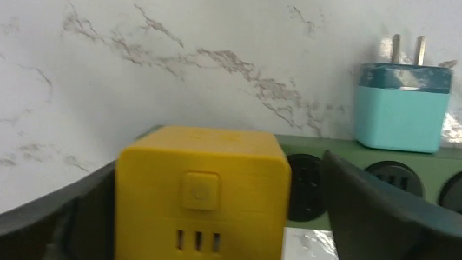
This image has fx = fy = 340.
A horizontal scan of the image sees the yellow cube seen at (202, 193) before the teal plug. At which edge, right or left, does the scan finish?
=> right
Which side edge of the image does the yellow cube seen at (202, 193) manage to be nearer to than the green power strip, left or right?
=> left
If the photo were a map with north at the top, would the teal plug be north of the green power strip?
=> yes
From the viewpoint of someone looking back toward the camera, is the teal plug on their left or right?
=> left
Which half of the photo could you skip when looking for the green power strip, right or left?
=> left
